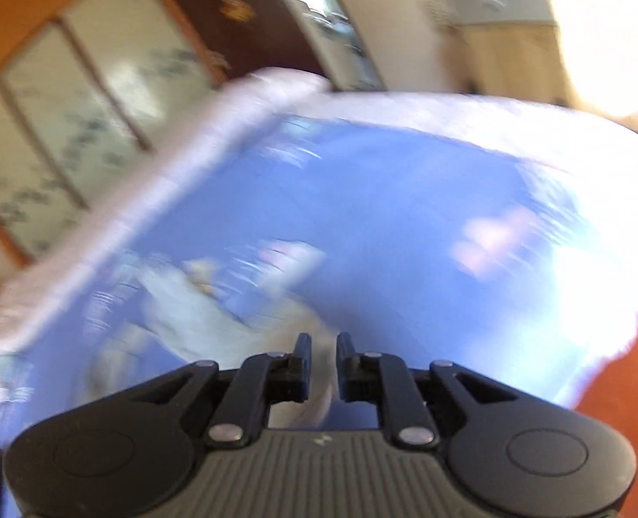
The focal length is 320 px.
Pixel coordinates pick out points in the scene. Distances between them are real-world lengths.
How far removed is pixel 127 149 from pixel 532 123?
7.717 ft

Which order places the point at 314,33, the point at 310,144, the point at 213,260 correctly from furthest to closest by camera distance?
the point at 314,33
the point at 310,144
the point at 213,260

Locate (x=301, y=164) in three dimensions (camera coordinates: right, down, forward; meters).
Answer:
(-0.033, -0.175, 0.586)

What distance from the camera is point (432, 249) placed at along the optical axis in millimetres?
284

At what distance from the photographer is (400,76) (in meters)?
1.88

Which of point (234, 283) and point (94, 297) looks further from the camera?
point (94, 297)

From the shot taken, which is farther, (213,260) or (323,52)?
(323,52)

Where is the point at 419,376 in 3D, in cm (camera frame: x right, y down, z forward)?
(2.8, 3.3, 8.4)

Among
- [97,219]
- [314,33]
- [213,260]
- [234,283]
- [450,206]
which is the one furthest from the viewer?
[314,33]

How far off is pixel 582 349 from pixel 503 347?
5.8cm

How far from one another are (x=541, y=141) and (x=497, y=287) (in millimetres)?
230

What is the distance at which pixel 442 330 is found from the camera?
22.4cm

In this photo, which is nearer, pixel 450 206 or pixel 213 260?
pixel 450 206

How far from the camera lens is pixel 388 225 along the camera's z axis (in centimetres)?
33.9

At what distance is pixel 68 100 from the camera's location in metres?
1.55

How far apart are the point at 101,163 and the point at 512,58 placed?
2.43 m

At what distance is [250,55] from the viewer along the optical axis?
226.2cm

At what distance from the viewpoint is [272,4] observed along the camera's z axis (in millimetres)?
2173

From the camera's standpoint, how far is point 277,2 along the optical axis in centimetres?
218.8

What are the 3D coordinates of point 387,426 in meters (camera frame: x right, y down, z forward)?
(0.014, 0.035, 0.060)

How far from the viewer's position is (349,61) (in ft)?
8.90

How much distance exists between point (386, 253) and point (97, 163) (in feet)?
7.71

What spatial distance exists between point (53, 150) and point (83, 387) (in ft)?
7.09
